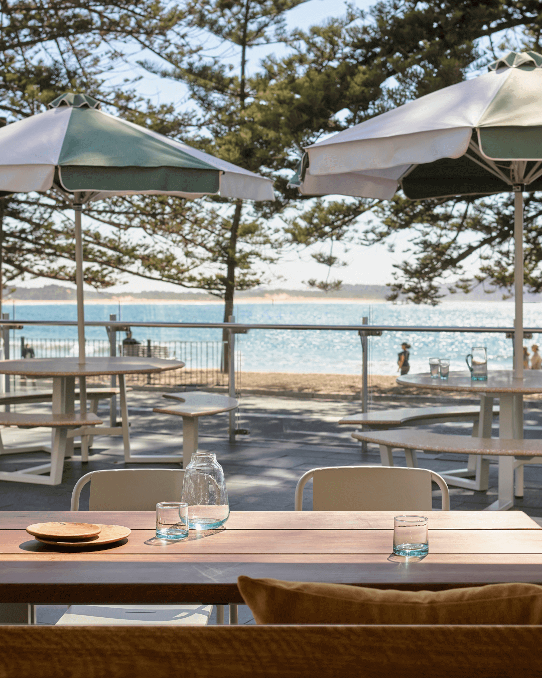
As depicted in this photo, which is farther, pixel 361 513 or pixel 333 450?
pixel 333 450

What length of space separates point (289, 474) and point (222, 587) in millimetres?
3728

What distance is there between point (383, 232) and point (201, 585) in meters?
13.8

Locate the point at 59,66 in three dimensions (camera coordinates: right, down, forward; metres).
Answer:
(-4.63, -5.99, 16.28)

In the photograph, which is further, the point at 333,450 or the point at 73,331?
the point at 73,331

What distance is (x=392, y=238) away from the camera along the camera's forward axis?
1479 centimetres

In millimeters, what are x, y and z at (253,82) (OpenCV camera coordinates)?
(-351, -5053, 14602)

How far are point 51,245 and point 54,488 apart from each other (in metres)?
13.9

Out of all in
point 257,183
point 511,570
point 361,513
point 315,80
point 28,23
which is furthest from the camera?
point 28,23

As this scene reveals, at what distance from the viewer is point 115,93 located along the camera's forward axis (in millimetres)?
16891

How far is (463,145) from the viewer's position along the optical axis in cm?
318

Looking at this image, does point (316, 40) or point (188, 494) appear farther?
point (316, 40)

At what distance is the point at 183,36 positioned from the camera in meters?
16.4

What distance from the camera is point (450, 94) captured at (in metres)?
3.81

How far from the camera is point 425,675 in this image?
3.01 ft

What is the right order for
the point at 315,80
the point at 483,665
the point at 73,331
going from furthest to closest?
1. the point at 315,80
2. the point at 73,331
3. the point at 483,665

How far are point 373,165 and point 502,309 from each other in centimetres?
2002

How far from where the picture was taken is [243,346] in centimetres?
648

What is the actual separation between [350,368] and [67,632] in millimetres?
5835

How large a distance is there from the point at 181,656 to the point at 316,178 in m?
3.95

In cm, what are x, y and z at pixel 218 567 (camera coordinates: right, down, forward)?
(-10, 44, 143)

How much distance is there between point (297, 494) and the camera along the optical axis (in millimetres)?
2117

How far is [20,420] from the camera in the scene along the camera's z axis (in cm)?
468
